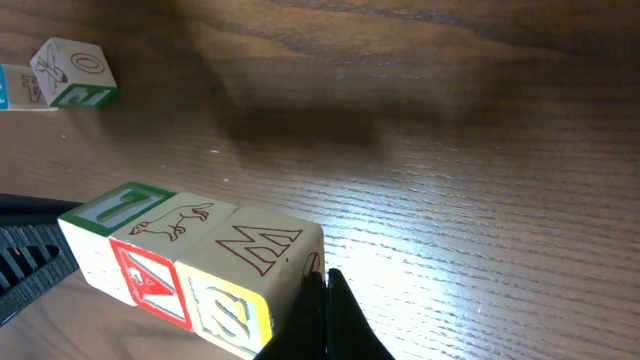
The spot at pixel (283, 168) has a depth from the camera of 17.2 centimetres.
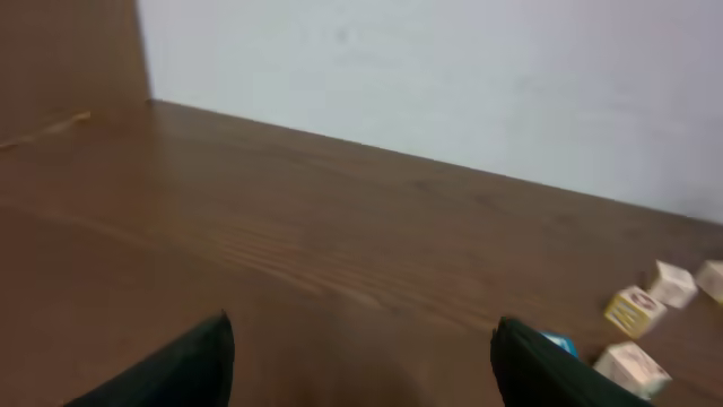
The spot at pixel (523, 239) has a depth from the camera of 44.8 centimetres.
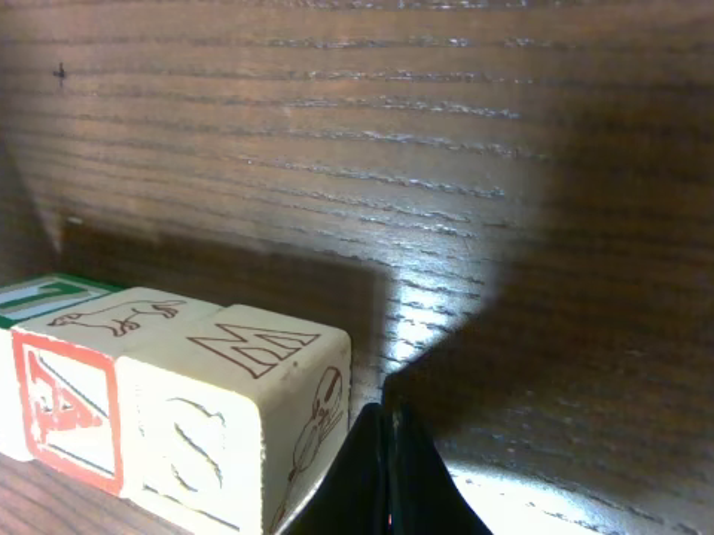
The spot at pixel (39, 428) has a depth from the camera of 9.7 centimetres.
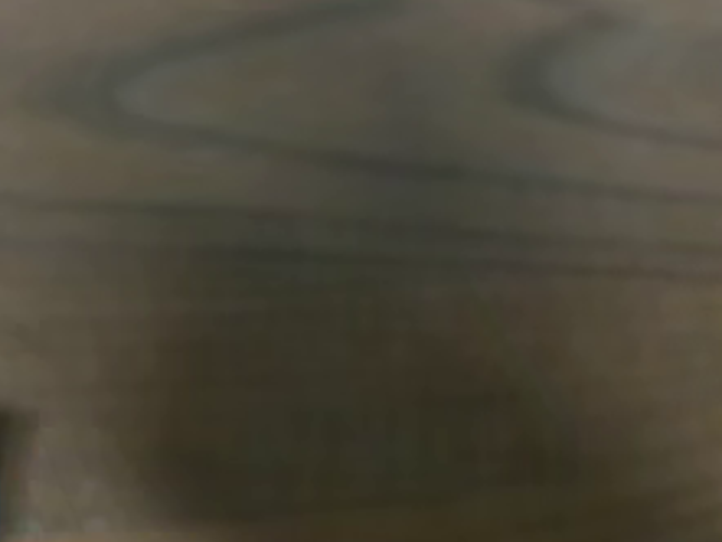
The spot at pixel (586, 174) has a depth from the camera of 32.4 centimetres.
